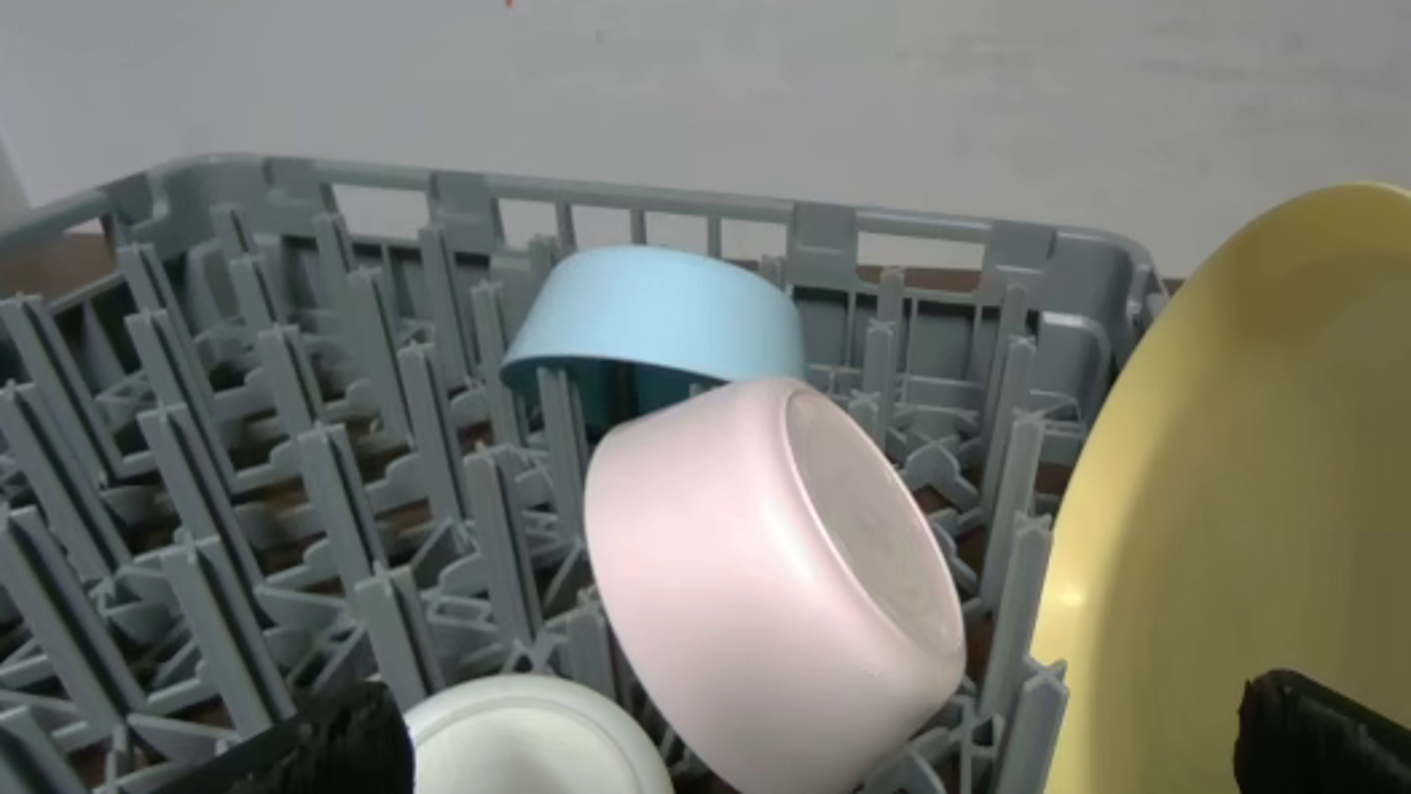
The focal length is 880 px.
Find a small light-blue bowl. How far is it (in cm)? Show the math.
Pixel: (655, 320)
Edge pixels: (502, 366), (775, 289)
Size in the image = √((775 − 502)² + (366 − 289)²) = 284 px
Actual size ≈ 9.1 cm
Depth = focal length × actual size / size in the image = 880 × 9.1 / 284 = 28.2 cm
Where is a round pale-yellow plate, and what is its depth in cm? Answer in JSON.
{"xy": [1321, 521], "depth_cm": 20.3}
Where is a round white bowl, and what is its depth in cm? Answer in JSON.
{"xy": [768, 588], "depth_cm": 17.6}
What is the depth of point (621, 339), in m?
0.253
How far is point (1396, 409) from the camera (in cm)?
18.5
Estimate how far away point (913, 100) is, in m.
0.547
